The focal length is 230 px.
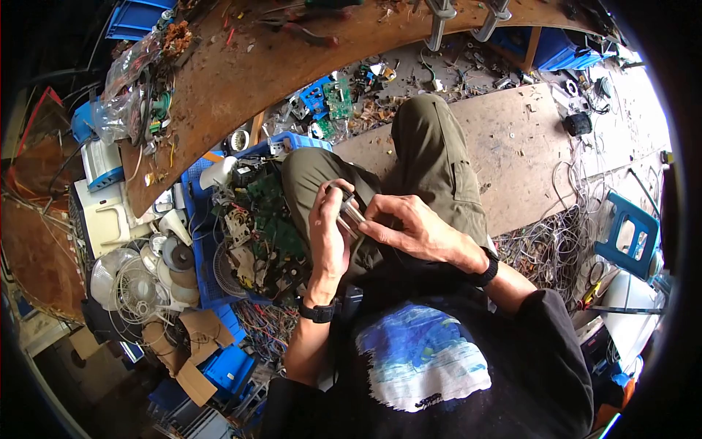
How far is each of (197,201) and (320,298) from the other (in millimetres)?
1030

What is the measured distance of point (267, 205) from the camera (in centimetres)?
66.1

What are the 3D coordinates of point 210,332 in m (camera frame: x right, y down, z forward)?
(-0.855, 0.764, 1.207)

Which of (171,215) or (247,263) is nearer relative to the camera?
(247,263)

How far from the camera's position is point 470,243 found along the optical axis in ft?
0.894

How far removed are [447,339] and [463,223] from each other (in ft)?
0.680

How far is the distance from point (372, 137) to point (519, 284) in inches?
31.88

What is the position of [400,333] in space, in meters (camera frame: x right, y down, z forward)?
(0.090, 0.161, 0.279)

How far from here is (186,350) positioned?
1.316 metres

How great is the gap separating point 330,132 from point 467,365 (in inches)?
39.09

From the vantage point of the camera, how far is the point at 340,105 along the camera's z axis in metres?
0.914

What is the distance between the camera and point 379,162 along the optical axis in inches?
36.75

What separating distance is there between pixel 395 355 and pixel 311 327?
0.148 metres

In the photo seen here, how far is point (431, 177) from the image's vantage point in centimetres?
38.1

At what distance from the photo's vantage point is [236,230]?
651 millimetres

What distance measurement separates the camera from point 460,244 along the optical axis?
10.43 inches

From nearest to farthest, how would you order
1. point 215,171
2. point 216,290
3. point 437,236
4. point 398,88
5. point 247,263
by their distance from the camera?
point 437,236 < point 247,263 < point 215,171 < point 398,88 < point 216,290

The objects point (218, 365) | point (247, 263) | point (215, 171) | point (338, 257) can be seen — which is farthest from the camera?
point (218, 365)

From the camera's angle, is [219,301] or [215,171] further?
[219,301]

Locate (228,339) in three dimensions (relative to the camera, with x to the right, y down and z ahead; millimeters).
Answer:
(-730, 809, 1231)

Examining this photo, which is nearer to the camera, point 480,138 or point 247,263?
point 247,263

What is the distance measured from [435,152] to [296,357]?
44.5cm

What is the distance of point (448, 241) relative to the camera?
0.260 meters
